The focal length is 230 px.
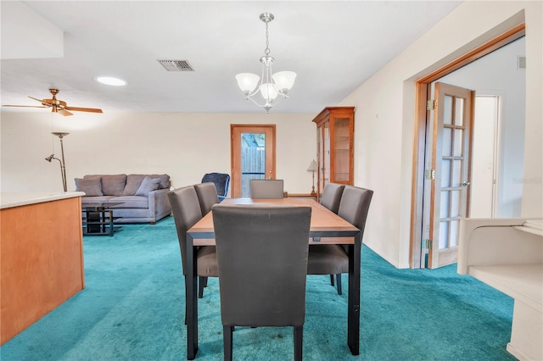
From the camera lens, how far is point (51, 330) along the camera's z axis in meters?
1.51

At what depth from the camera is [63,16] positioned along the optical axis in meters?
1.77

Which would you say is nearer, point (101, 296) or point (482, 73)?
point (101, 296)

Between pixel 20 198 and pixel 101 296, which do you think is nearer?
pixel 20 198

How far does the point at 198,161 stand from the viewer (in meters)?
5.17

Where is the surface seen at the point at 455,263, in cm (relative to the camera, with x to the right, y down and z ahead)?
(203, 91, 254)

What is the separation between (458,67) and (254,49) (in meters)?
1.80

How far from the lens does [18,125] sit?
4988mm

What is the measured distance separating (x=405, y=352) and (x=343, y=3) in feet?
7.43

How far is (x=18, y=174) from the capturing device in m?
5.03

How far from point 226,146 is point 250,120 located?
78 centimetres

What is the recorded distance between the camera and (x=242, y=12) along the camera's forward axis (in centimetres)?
171

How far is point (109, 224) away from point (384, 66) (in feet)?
14.4

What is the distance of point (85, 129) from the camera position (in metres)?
5.06

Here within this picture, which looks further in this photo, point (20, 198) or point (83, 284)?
point (83, 284)

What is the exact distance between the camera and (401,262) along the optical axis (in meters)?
2.43

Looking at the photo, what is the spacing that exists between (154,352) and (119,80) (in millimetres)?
3228

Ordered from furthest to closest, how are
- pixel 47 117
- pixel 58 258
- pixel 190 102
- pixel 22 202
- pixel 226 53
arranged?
pixel 47 117 → pixel 190 102 → pixel 226 53 → pixel 58 258 → pixel 22 202

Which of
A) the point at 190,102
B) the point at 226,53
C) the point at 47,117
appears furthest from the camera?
the point at 47,117

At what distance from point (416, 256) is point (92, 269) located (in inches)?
134

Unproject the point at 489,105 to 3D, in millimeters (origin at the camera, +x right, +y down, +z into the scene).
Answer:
(2783, -960, 2949)

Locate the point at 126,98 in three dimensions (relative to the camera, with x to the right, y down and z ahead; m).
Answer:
(-2.49, -1.41, 3.96)

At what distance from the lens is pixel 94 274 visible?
232 cm
